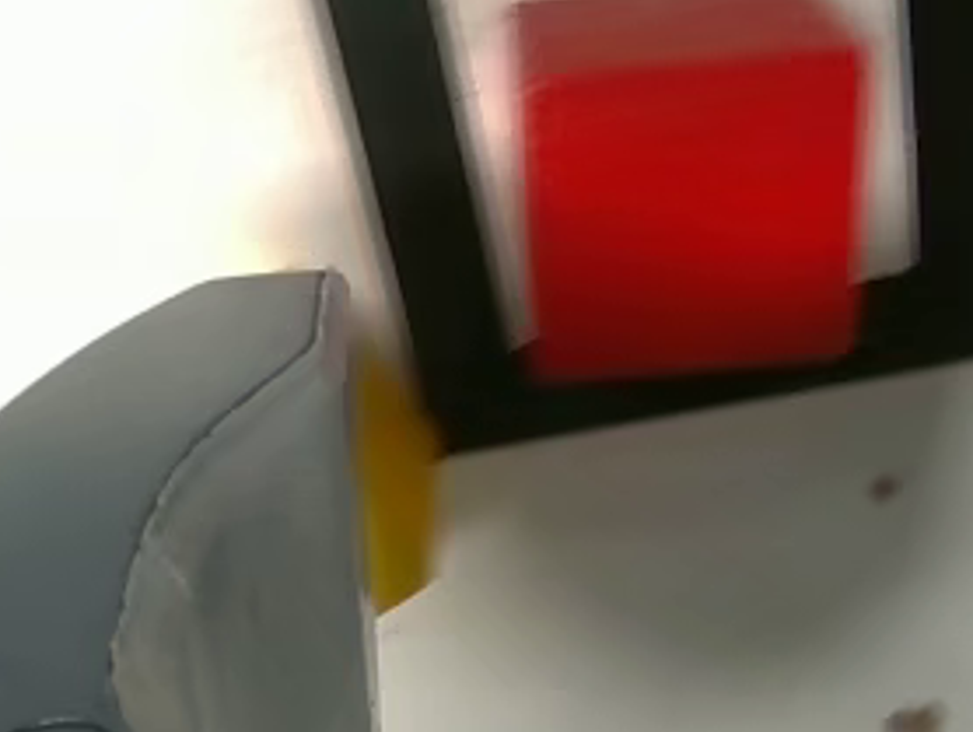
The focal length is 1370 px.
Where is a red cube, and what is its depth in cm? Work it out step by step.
Pixel: (687, 110)
Opposite edges: (525, 185), (858, 170)
Size in the image = sqrt((858 - 525)^2 + (185 - 170)^2) = 333 px
True size ≈ 3.9 cm
Depth = focal length * true size / size in the image = 1370 * 3.9 / 333 = 16.0 cm
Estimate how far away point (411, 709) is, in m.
0.260
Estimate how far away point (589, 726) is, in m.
0.260
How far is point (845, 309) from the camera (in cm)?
16.9
